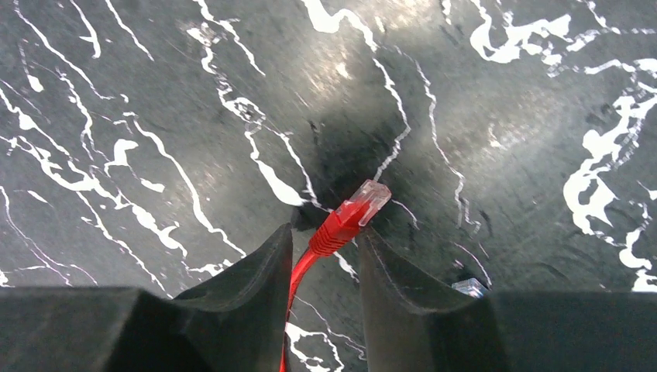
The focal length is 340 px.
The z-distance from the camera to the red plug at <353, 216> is 14 centimetres.
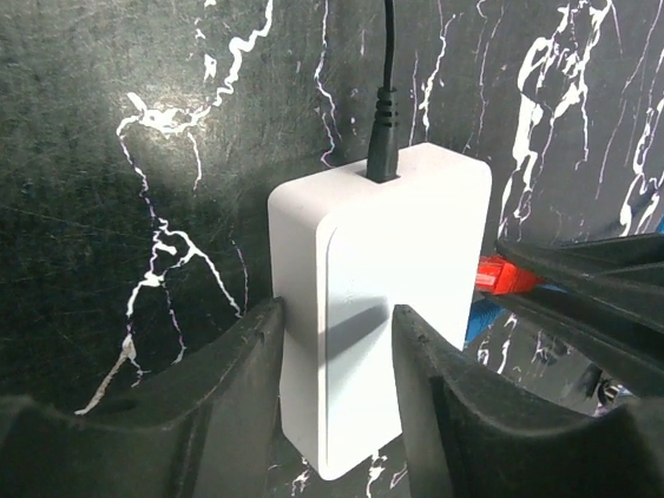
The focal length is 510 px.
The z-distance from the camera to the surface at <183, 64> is 11 centimetres.
